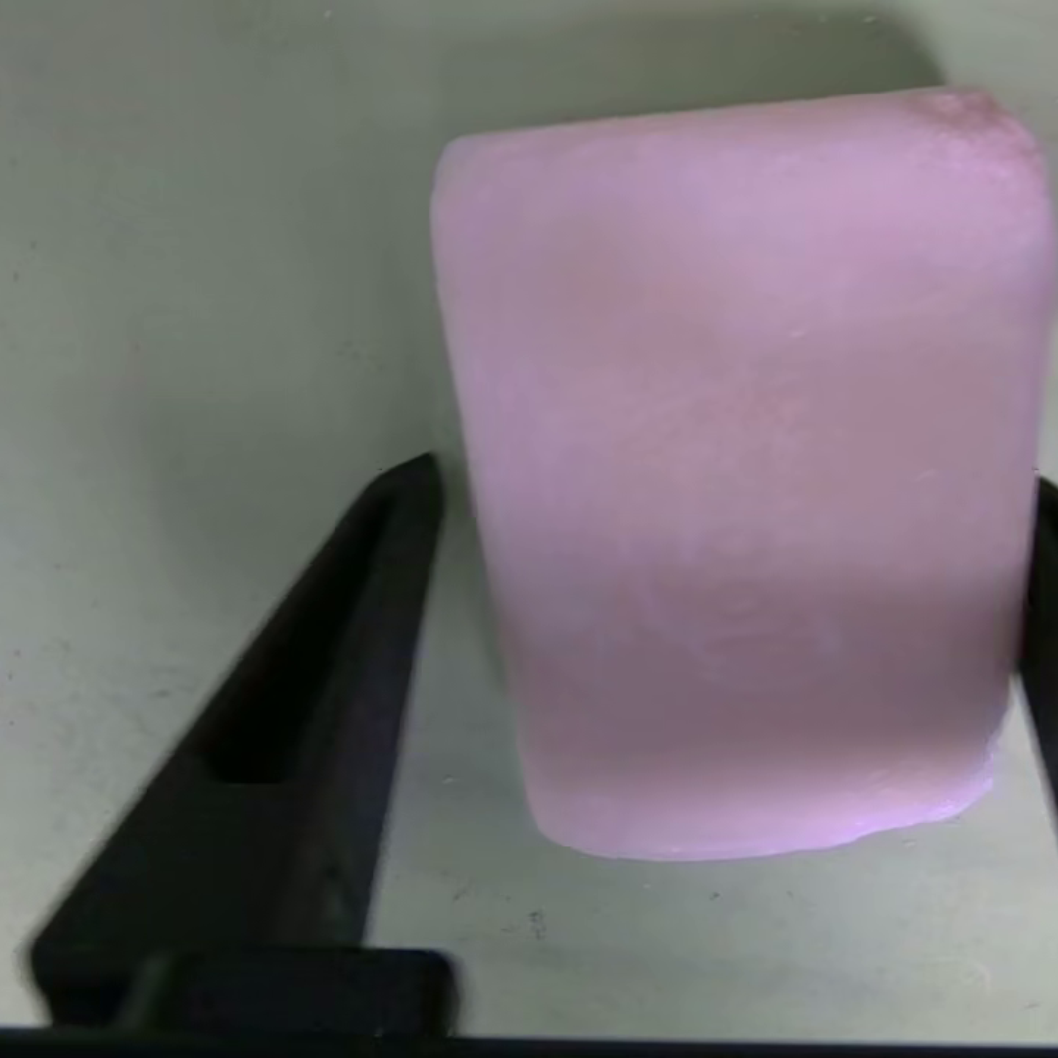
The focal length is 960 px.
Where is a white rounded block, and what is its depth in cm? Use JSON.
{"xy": [750, 470], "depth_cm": 9.4}
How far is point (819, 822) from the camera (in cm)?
11.5
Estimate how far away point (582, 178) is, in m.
0.084
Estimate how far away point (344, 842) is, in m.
0.081
